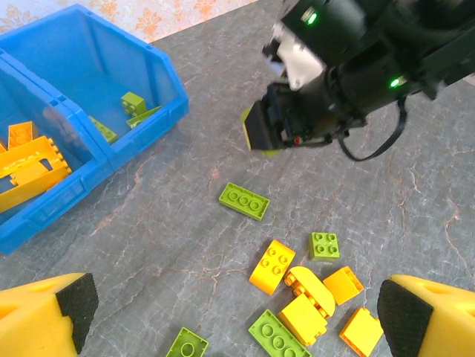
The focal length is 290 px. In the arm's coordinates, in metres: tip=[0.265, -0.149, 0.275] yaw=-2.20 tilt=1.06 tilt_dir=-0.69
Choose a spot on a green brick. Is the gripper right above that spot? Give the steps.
Green brick: pixel (234, 197)
Spot straight below the gripper: (216, 352)
Gap right in the image ≈ 0.019 m
Gap up in the image ≈ 0.186 m
Image right, in the arm's axes = (cos(yaw), sin(yaw)) = (cos(-2.20), sin(-2.20)) = (-0.589, -0.808)
Image up, in the arm's axes = (-sin(yaw), cos(yaw)) = (0.808, -0.589)
Move = gap right × image right + gap up × image up = 0.019 × (-0.589, -0.808) + 0.186 × (0.808, -0.589) = (0.139, -0.125) m
Target = tip + move = (0.265, -0.149) + (0.139, -0.125) = (0.404, -0.274) m
Distance to move = √(0.139² + (-0.125)²) = 0.187 m
Lined up (within 0.02 m)? 0.187 ≥ 0.02, so no
